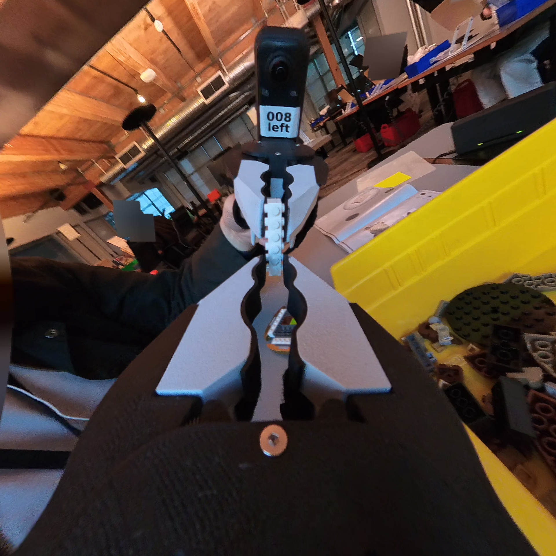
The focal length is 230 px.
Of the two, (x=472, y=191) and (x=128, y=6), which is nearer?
(x=472, y=191)

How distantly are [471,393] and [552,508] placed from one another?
5.3 centimetres

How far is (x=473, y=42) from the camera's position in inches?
65.09

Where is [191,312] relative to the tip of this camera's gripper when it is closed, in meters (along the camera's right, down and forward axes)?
(-0.032, 0.027, -0.063)

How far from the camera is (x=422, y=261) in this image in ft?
0.661

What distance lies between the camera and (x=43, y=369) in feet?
0.974

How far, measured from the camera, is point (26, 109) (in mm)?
2283

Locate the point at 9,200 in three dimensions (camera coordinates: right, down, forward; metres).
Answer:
(-5.719, -1.647, 4.978)

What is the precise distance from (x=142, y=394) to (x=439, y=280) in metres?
0.234

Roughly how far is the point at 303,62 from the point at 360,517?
10.40 inches

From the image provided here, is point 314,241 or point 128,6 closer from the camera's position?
point 314,241

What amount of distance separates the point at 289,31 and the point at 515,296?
0.269 m

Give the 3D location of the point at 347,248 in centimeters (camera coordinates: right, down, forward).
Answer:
(12.2, -5.2, 40.6)

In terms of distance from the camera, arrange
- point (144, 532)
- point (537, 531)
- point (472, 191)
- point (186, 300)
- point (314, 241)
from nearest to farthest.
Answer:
point (144, 532) < point (537, 531) < point (472, 191) < point (186, 300) < point (314, 241)

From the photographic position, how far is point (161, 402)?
0.062 metres

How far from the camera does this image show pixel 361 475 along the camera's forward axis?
1.78 inches

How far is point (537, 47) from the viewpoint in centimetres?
155.9

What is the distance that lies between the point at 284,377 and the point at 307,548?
0.792 feet

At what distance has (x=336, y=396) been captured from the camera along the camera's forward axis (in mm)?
64

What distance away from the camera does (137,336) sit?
0.403 metres

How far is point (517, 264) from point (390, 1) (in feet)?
25.903

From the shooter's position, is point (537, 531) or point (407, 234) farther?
point (407, 234)

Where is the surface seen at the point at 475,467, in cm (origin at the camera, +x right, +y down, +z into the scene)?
(4.2, 4.0, 4.9)

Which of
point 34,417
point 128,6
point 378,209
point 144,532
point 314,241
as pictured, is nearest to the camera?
point 144,532

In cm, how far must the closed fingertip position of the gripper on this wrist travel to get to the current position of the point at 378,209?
37.3

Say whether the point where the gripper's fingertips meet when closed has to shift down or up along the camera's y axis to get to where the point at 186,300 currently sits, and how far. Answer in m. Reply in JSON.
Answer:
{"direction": "down", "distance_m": 0.054}

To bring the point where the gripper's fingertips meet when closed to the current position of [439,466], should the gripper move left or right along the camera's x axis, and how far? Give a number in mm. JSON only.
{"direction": "right", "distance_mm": 36}
